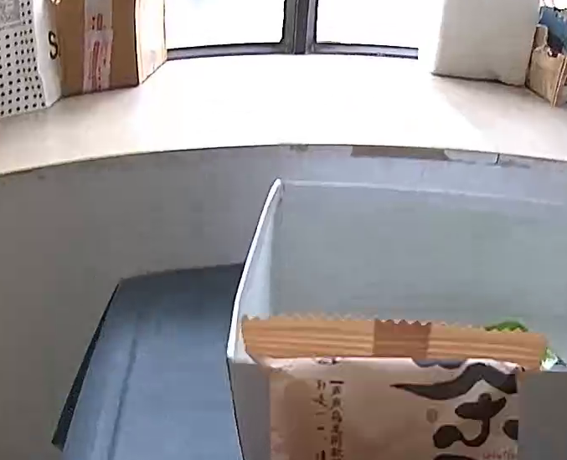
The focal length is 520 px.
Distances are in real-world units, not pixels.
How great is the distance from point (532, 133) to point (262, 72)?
0.411m

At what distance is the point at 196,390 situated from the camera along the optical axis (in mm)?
372

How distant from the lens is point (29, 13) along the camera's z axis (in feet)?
2.038

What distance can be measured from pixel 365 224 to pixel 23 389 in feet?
1.581

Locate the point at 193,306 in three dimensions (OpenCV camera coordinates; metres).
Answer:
(-0.084, 0.067, 0.465)

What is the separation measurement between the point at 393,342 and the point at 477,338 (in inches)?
0.75

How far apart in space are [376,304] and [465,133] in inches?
8.32

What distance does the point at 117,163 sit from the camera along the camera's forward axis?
46.6cm

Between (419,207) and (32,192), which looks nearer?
(419,207)

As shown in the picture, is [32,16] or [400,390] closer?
[400,390]

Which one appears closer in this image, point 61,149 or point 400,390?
point 400,390

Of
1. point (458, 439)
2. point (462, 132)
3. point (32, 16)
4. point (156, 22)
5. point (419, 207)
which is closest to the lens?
point (458, 439)

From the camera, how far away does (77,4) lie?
2.218 ft

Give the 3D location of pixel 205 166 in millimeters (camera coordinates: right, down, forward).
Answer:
(-72, -60, 469)

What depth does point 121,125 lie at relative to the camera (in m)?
0.551

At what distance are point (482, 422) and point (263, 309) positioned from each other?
25.5 centimetres

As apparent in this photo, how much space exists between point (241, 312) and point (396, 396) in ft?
0.579

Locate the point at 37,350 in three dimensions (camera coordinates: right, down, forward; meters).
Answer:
(-0.300, 0.123, 0.557)

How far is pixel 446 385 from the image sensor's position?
0.095 m

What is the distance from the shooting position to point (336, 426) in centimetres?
9.8

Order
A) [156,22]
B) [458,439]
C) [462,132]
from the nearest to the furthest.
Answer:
[458,439] < [462,132] < [156,22]

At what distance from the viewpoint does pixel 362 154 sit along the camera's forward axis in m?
0.466

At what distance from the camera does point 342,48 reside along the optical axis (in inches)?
37.55
